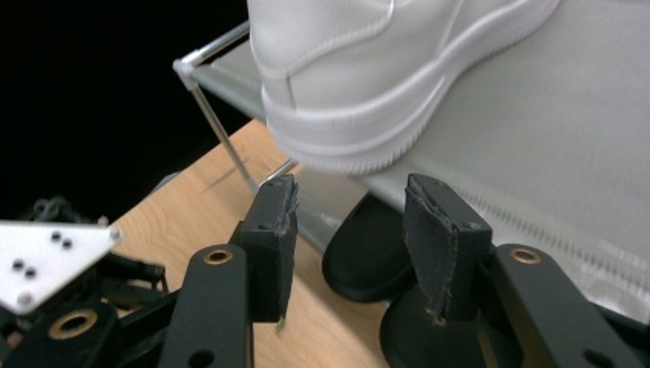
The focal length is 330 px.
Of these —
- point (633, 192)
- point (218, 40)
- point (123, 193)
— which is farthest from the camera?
point (123, 193)

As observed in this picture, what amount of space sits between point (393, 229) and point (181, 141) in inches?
26.09

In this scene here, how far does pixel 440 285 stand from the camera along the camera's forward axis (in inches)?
3.07

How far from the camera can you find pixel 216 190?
480mm

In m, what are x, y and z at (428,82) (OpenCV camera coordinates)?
(0.051, -0.050, 0.162)

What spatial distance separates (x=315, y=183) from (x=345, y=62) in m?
0.311

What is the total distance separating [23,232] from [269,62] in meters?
0.174

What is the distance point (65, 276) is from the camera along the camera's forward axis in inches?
7.55

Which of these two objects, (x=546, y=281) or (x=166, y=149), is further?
(x=166, y=149)

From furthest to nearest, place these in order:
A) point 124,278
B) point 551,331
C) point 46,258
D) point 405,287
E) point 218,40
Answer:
point 218,40 → point 405,287 → point 124,278 → point 46,258 → point 551,331

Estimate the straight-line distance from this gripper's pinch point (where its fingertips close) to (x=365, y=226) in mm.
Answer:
233

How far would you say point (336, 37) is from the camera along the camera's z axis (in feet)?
0.417

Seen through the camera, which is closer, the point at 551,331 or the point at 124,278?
the point at 551,331

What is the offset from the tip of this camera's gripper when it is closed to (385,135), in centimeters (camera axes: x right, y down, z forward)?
(2.0, -2.9, 4.6)

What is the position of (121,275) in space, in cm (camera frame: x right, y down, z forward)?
(-15.2, 6.9, 24.8)

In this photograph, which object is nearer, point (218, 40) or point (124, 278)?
point (124, 278)

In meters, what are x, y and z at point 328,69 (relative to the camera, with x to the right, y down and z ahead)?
(0.002, -0.046, 0.135)

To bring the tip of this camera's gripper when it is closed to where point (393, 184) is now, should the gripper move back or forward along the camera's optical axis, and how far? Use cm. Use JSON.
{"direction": "forward", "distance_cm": 5.4}

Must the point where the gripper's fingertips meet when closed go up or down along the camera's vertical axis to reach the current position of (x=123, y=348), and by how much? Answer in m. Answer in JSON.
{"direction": "down", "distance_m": 0.022}

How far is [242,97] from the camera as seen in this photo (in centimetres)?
25.4

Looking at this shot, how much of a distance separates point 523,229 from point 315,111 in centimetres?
10.7

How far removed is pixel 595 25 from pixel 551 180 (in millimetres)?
134

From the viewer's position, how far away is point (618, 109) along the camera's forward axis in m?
0.174

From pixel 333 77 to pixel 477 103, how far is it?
0.106 m

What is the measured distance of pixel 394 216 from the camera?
1.115 feet

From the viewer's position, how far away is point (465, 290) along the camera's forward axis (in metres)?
0.075

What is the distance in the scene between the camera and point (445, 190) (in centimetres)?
9.2
